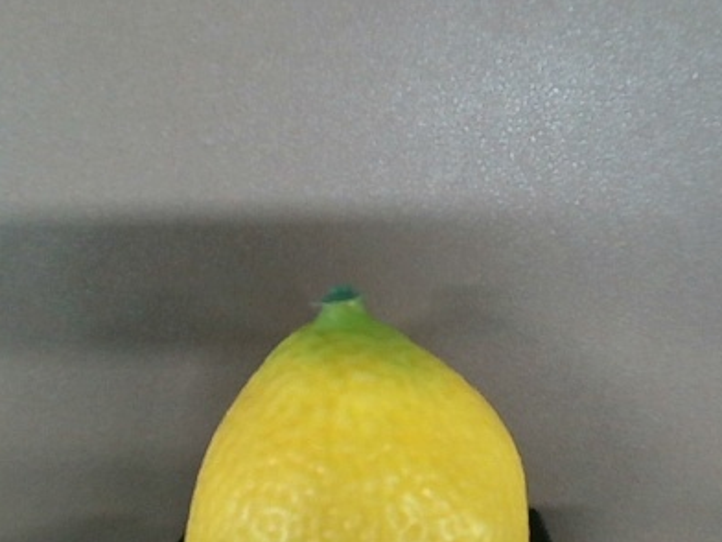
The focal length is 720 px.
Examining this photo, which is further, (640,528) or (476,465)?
(640,528)

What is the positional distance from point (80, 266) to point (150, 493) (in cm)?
5.2

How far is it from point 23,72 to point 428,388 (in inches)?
4.08

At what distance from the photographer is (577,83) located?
0.14 meters

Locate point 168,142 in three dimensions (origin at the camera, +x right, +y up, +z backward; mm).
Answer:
(-39, 26, -149)

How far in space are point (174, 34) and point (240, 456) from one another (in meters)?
0.09

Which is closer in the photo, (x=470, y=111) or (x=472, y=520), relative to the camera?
(x=472, y=520)

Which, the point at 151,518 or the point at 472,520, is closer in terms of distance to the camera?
the point at 472,520

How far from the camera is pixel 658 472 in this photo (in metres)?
0.15

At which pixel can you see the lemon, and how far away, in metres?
(360, 528), 0.105 metres

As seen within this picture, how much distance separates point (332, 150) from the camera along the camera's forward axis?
0.15m

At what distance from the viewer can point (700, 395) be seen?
149 millimetres

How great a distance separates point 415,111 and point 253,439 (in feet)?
0.24

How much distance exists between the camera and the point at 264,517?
0.11 m

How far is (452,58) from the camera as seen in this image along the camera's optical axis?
0.14 metres

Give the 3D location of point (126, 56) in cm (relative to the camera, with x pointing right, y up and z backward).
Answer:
(-4.7, 4.3, -14.8)

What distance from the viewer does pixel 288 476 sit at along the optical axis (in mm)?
109

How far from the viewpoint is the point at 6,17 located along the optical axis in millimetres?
148
